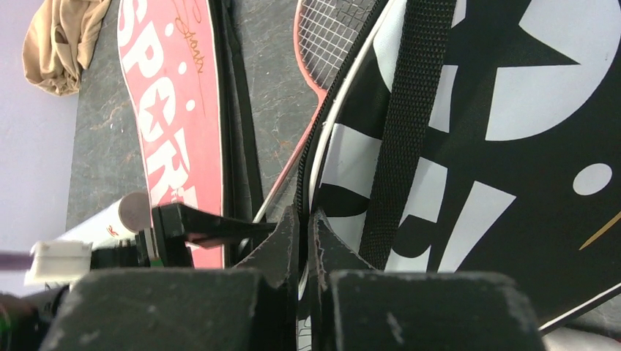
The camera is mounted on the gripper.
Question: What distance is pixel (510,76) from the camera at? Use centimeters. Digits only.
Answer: 19.2

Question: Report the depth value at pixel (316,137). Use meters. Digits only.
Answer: 0.136

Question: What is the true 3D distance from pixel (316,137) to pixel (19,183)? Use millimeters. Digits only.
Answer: 888

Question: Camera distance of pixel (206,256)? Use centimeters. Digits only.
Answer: 37.6

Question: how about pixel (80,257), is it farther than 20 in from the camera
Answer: No.

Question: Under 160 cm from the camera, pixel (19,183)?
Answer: Yes.

